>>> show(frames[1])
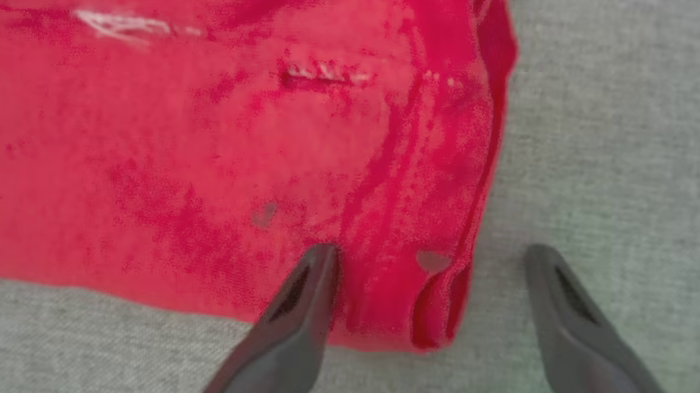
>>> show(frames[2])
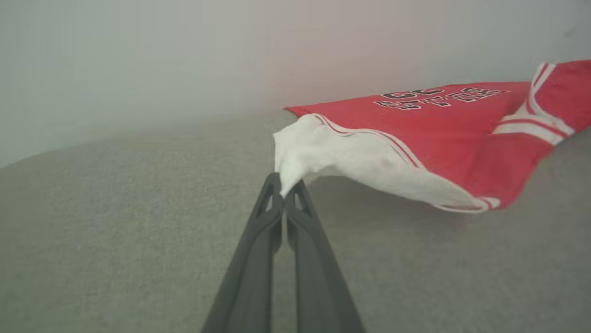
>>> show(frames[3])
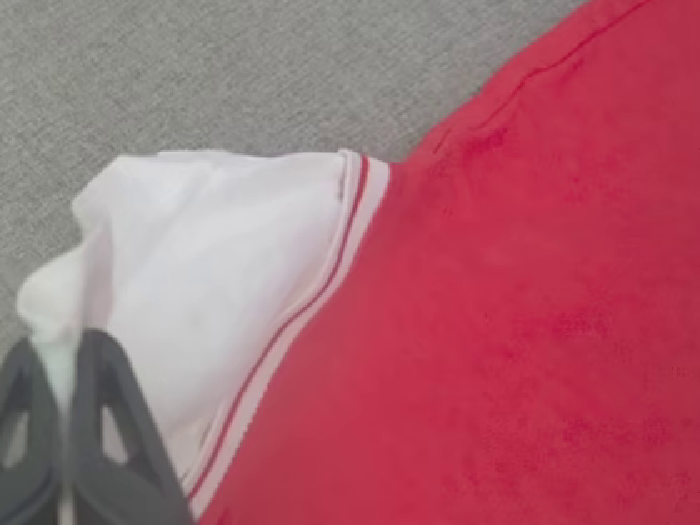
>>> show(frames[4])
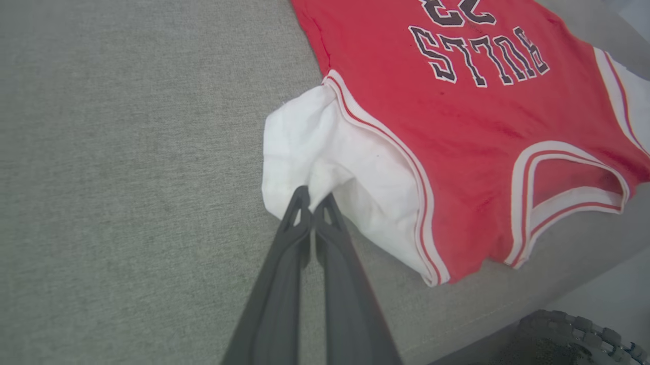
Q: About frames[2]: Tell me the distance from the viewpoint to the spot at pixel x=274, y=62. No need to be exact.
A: ~43cm.
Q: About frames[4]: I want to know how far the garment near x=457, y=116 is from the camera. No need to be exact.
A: ~20cm.
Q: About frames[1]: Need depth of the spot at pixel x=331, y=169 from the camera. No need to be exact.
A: ~10cm.
